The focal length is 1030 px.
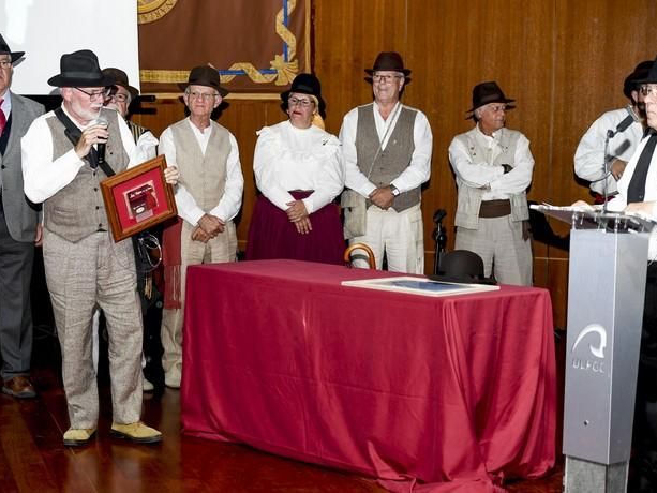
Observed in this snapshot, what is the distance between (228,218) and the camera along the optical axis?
560 cm

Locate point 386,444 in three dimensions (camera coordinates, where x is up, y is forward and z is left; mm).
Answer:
(-734, 3808, -215)

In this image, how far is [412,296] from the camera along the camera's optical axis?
3.67m

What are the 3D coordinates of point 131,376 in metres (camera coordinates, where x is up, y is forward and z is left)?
(-0.56, 4.44, 0.86)

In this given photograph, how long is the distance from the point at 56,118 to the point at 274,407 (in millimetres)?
1496

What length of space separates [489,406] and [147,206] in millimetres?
1651

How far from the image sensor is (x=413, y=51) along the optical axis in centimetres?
700

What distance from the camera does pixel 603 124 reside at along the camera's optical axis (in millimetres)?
6125

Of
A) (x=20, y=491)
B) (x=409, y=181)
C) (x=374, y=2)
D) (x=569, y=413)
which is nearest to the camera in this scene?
(x=569, y=413)

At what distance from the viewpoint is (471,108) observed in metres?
6.83

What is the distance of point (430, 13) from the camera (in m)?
6.94

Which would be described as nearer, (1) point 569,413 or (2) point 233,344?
(1) point 569,413

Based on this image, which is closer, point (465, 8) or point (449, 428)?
point (449, 428)

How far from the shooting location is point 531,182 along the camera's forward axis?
266 inches

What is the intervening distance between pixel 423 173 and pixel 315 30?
1.68 metres

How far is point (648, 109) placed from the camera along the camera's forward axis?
11.7 feet

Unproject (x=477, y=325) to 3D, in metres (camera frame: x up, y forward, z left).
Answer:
(-0.28, 3.65, -0.53)

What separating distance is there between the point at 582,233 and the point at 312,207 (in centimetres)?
264

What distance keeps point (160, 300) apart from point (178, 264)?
309 mm

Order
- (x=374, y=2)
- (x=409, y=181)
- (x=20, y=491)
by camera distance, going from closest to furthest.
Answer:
(x=20, y=491), (x=409, y=181), (x=374, y=2)

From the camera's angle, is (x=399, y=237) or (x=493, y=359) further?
(x=399, y=237)

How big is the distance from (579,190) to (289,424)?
3.48 metres

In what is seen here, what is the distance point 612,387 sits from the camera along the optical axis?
3.08 metres
